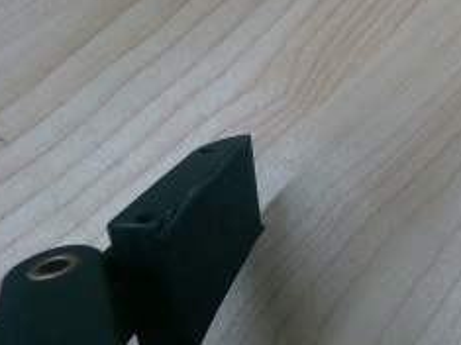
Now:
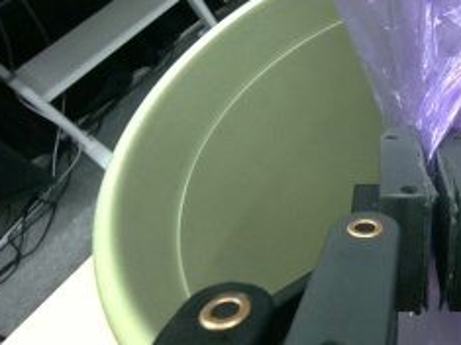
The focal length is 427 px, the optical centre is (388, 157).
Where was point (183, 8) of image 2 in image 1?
out of view
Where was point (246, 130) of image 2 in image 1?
out of view
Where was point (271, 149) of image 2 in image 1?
out of view
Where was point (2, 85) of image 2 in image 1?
out of view
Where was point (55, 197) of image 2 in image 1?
out of view
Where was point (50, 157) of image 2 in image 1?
out of view
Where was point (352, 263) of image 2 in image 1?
on the gripper
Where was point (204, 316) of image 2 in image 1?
on the gripper
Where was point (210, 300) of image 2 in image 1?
on the gripper
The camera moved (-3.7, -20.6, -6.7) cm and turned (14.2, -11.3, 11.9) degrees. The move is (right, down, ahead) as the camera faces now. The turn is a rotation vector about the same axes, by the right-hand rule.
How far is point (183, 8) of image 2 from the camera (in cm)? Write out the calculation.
In image 1: out of view, so can't triangulate
Depth ≈ 203.9 cm
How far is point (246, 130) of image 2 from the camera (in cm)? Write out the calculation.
In image 1: out of view, so can't triangulate
Depth ≈ 22.2 cm
